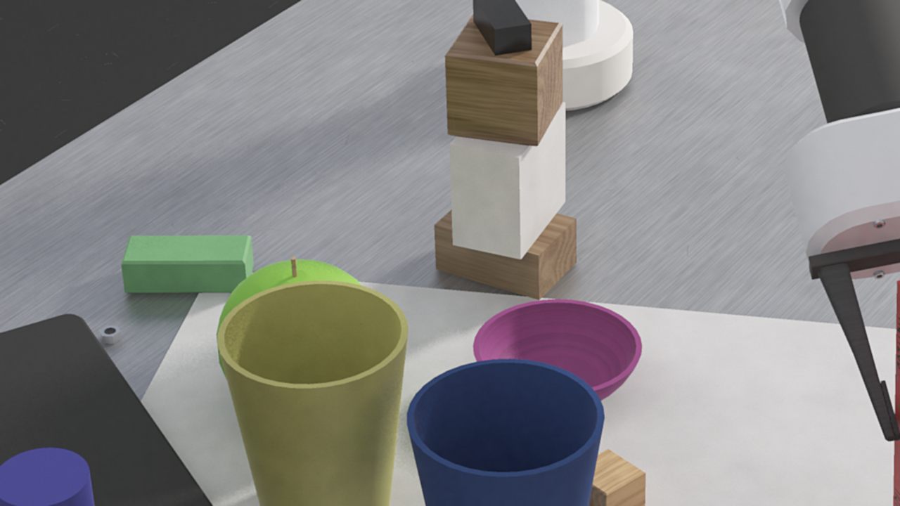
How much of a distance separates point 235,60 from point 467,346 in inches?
14.10

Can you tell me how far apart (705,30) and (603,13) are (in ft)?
0.289

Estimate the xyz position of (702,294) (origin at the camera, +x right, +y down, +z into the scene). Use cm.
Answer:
(13.4, 2.2, 119.9)

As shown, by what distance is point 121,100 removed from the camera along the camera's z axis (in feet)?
9.877

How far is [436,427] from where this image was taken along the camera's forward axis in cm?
99.1

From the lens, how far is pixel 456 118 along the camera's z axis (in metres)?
1.160

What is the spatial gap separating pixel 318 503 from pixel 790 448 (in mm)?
233

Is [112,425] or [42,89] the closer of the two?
[112,425]

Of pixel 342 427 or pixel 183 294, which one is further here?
pixel 183 294

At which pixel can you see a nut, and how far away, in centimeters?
[110,334], 117.4 centimeters

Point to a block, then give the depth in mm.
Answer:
(503, 25), 1133 mm

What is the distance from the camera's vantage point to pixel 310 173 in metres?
1.318

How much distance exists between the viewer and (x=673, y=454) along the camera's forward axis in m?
1.082

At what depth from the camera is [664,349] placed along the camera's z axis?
3.792ft

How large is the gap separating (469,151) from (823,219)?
0.268m

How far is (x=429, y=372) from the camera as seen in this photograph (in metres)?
1.145

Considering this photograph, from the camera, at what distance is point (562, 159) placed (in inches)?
47.58

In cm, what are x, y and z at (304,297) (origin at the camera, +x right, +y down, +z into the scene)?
(-6.6, 2.0, 103.8)

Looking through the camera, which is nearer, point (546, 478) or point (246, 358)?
point (546, 478)
